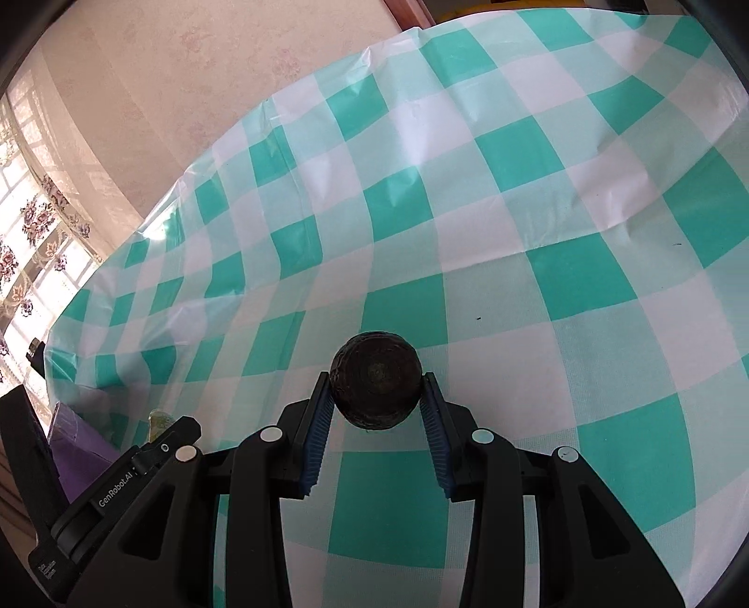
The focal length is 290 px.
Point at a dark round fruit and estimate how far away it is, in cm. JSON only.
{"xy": [375, 370], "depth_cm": 11.2}
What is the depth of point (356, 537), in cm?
10.3
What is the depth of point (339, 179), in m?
0.260
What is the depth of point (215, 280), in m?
0.327
